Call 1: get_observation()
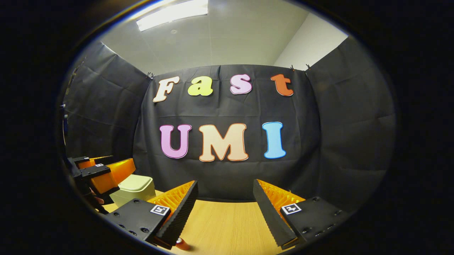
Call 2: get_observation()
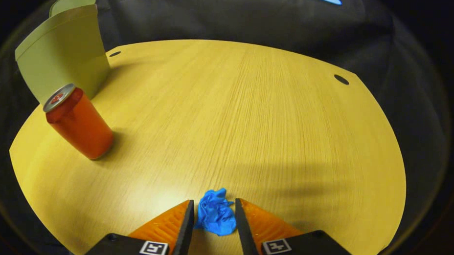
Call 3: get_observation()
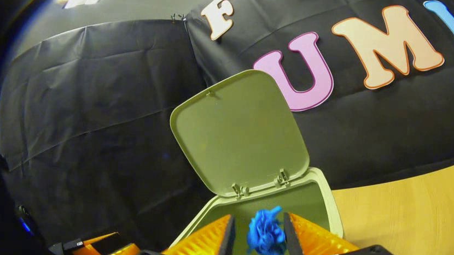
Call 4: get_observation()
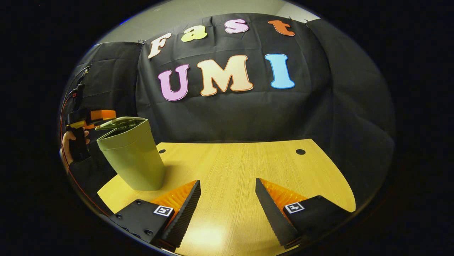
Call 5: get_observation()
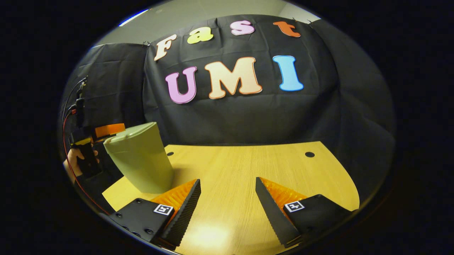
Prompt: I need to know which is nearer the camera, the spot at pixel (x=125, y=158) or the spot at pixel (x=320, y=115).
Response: spot at pixel (x=125, y=158)

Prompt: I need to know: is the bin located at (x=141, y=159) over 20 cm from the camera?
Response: Yes

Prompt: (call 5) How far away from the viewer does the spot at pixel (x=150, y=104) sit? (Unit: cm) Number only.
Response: 91.2

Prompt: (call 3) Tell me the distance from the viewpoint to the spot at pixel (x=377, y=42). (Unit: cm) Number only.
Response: 36.5

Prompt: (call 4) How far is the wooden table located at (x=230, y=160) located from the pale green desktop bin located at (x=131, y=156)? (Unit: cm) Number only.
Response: 36.6

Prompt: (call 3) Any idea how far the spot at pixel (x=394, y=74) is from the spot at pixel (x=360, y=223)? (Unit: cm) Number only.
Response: 50.9

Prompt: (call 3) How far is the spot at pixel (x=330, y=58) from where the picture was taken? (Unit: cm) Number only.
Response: 51.5

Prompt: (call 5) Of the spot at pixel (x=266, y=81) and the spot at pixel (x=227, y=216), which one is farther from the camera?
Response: spot at pixel (x=266, y=81)

